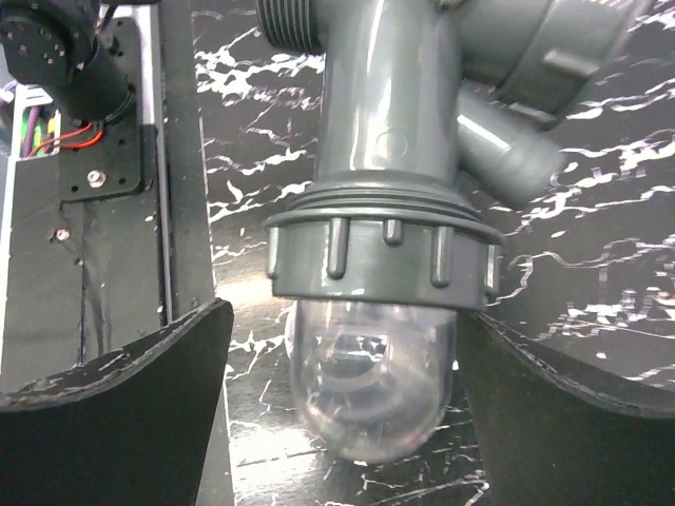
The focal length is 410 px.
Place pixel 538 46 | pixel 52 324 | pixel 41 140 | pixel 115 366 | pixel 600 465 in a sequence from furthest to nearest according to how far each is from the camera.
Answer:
pixel 41 140
pixel 52 324
pixel 538 46
pixel 115 366
pixel 600 465

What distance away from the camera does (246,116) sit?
38.5cm

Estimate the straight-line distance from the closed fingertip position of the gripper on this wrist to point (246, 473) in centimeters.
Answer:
20.5

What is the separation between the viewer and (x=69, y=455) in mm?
64

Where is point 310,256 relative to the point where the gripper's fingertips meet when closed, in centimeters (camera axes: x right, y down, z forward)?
(-0.6, -2.0, -4.4)

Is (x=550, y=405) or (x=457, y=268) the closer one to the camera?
(x=550, y=405)

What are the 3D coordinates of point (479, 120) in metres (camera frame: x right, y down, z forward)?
(0.041, -0.041, 0.123)

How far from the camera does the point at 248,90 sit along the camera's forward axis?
394 millimetres

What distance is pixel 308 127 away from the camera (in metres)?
0.38

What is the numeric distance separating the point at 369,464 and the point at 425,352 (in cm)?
21.9

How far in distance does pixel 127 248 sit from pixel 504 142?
31.4 centimetres

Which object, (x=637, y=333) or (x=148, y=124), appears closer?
(x=637, y=333)

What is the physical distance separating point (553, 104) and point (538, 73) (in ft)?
0.04

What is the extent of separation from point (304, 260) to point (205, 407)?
0.186 ft

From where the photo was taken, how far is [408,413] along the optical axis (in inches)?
4.74

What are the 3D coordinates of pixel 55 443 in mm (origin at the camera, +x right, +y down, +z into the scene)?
(-43, 28, 61)

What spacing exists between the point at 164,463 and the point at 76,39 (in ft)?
1.00

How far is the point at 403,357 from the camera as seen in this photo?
0.373 ft

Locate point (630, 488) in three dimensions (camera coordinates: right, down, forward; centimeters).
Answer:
(4.1, 3.3, 5.9)

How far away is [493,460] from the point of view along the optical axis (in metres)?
0.11

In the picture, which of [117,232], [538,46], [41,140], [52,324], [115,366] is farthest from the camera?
[41,140]

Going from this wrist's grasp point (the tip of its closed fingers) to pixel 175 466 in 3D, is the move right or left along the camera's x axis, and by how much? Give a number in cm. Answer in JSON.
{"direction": "left", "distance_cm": 4.0}

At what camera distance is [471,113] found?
0.405ft

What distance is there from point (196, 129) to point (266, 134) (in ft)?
0.22

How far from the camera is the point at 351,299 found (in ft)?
0.33

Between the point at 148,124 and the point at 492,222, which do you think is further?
the point at 148,124

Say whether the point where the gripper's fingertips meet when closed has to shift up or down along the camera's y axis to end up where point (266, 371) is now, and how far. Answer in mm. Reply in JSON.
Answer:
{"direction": "down", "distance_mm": 67}
